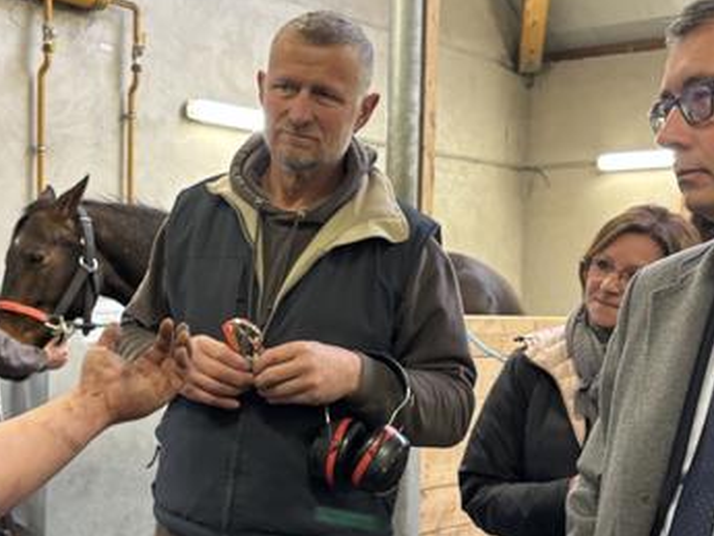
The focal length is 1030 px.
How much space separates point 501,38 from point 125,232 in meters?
7.97

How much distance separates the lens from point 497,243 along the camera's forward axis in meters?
11.2

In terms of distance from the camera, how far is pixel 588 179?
36.7ft

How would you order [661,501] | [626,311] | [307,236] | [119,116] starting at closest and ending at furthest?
1. [661,501]
2. [626,311]
3. [307,236]
4. [119,116]

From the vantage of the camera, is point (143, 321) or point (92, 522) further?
point (92, 522)

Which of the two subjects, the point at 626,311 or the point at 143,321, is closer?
the point at 626,311

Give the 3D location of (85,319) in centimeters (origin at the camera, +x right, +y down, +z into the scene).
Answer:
(-104, 20, 386)

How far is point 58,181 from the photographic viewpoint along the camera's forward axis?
253 inches

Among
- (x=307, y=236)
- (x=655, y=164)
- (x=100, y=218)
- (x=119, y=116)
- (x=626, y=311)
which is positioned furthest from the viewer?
(x=655, y=164)

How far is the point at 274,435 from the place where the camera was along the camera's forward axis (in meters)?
1.90

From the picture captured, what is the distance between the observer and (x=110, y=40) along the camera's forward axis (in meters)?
6.81

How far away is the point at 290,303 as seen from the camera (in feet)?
6.51

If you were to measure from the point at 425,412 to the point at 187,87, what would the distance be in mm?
5725

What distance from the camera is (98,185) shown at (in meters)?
6.64

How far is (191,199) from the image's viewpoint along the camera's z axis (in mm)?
2162

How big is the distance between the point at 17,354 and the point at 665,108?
2.62 m

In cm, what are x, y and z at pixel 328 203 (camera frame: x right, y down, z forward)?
(-6, -13, 204)

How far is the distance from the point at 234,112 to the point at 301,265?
18.3ft

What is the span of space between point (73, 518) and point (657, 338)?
462 cm

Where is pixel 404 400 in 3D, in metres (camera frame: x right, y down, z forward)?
(0.09, 0.25, 1.93)

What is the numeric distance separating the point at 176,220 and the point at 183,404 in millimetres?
398

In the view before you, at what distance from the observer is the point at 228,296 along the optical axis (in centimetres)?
203

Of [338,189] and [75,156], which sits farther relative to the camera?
[75,156]
